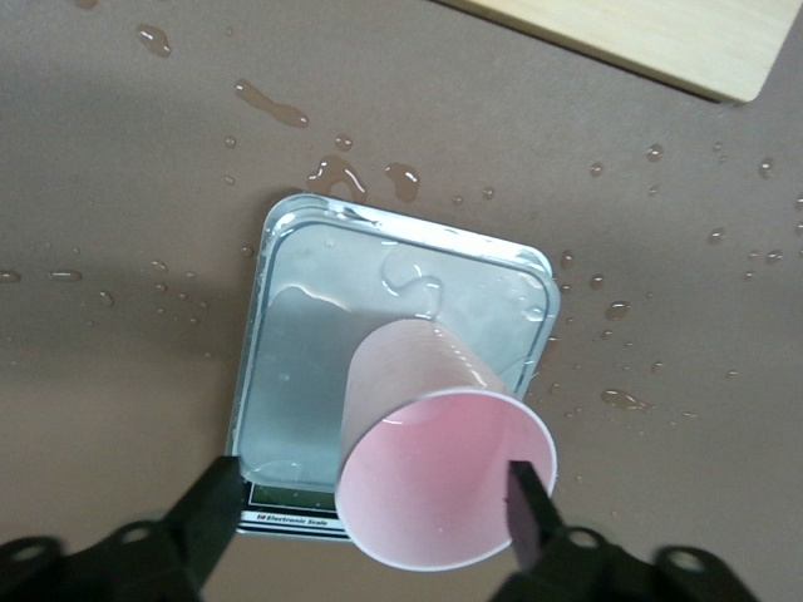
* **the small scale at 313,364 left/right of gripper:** Left
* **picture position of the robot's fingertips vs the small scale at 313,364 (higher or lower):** Lower
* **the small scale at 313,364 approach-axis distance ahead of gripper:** 3 inches
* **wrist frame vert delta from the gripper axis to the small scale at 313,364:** 1 inch up
